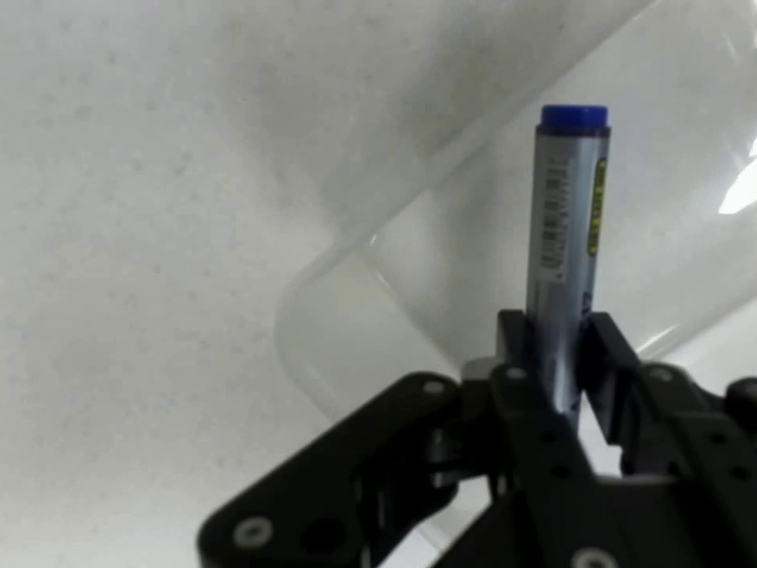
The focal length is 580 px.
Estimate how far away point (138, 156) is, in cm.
20.0
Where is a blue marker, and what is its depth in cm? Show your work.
Position in the image: (568, 222)
Endpoints: (528, 258), (595, 265)
Size in pixels = √((595 - 528)² + (265 - 258)²) = 67 px
Actual size ≈ 1.7 cm
Distance from the camera = focal length × actual size / size in pixels = 580 × 1.7 / 67 = 14.7 cm
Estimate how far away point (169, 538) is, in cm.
26.2
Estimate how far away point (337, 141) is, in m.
0.194
